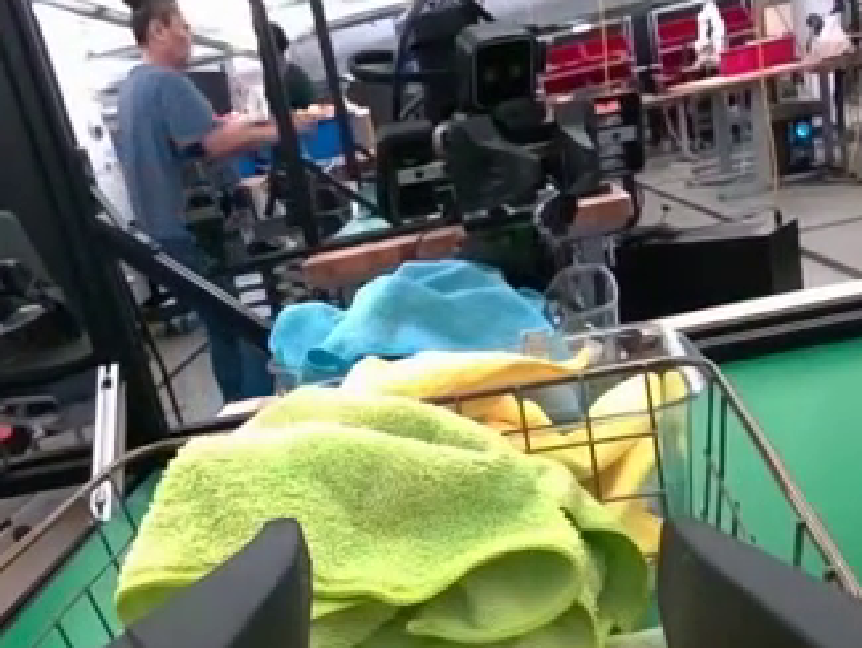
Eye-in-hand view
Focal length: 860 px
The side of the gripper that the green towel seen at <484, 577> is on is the right.
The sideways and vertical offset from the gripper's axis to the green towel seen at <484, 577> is 18 mm to the right and 96 mm down.
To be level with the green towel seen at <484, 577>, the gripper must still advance 164 mm.
